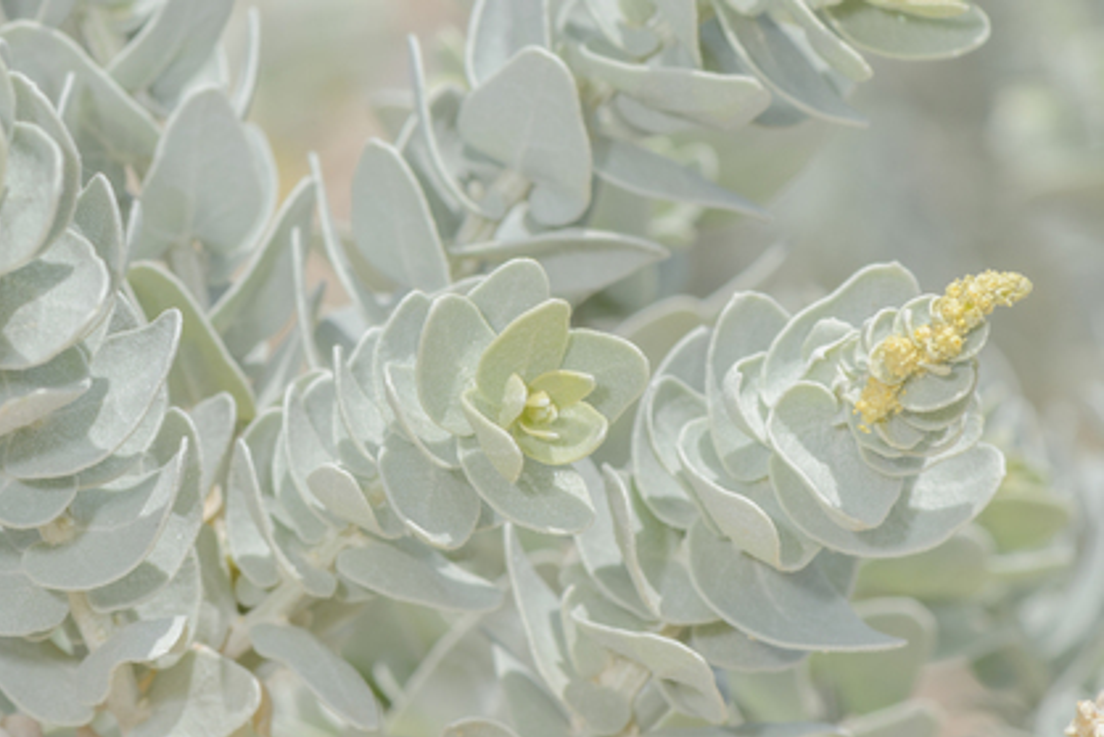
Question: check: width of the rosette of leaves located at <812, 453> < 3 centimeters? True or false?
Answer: False.

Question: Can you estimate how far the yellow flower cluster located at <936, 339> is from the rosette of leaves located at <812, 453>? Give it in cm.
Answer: 2.8

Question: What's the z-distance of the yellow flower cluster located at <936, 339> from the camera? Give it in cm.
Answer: 29.3

